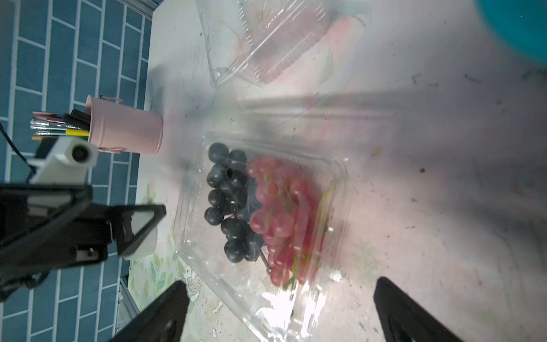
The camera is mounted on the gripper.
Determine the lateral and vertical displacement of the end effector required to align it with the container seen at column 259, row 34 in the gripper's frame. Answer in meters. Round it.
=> Shift 0.02 m left and 0.13 m up.
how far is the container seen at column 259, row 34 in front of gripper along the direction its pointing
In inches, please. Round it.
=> The container seen at column 259, row 34: 9 in.
